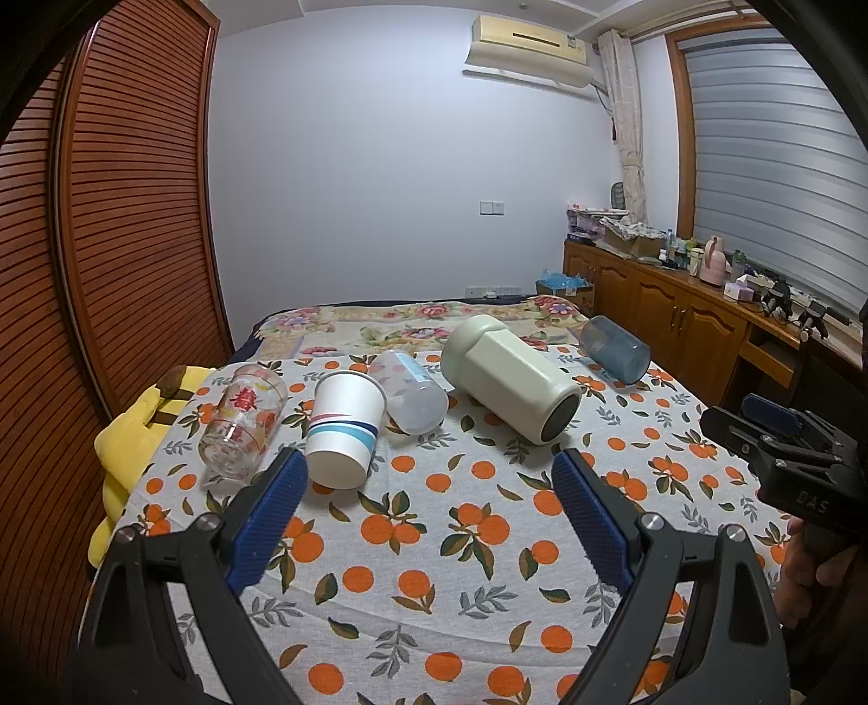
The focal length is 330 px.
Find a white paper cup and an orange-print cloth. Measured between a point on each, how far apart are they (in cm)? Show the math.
White paper cup: pixel (348, 400), depth: about 26.6 cm
Orange-print cloth: pixel (447, 581), depth: about 18.2 cm
Difference in the image plane: about 13.6 cm
Depth difference = 26.6 - 18.2 = 8.4 cm
Total distance = sqrt(difference in the image plane^2 + depth difference^2) = sqrt(13.6^2 + 8.4^2) = 16.0 cm
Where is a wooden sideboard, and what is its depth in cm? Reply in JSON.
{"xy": [703, 336], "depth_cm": 110.4}
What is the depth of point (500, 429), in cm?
32.4
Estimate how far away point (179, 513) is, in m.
0.200
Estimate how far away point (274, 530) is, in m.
0.083
